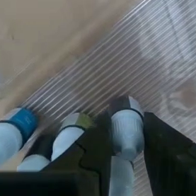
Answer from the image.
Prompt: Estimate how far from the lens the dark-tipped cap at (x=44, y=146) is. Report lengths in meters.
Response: ~0.126 meters

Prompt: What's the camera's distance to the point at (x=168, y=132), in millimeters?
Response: ~83 millimeters

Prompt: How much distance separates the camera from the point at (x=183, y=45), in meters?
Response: ~0.124 meters

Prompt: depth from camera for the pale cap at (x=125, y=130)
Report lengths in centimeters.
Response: ~9.4 centimeters

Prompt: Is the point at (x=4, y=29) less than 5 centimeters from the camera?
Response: Nope

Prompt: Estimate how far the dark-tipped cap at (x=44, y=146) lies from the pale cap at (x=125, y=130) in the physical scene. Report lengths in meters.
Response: ~0.053 meters

